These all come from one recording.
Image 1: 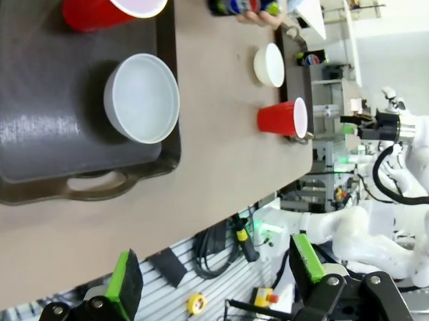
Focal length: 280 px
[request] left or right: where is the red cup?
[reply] right
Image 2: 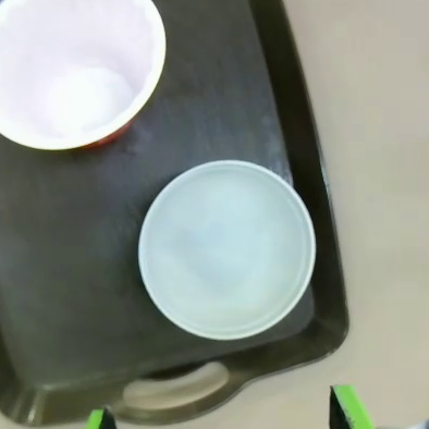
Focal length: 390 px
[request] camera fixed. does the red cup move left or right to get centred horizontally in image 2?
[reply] right
